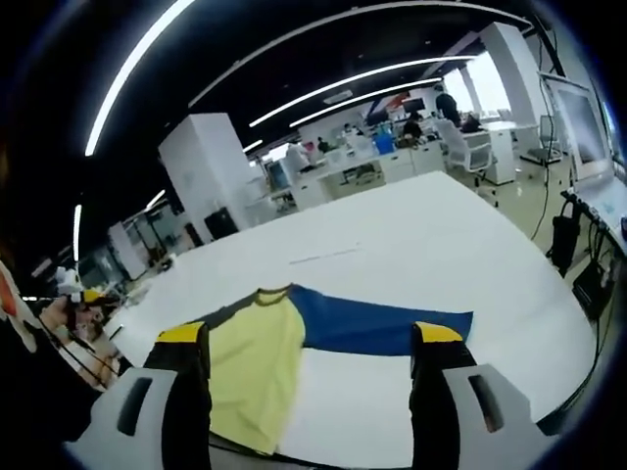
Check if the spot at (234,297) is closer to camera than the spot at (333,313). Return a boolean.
False
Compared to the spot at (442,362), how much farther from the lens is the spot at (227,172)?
117.9 inches
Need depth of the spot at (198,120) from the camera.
102.9 inches
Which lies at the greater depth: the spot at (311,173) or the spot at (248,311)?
The spot at (311,173)
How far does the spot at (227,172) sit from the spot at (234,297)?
113.7 inches
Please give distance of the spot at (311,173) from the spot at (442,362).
118.0 inches
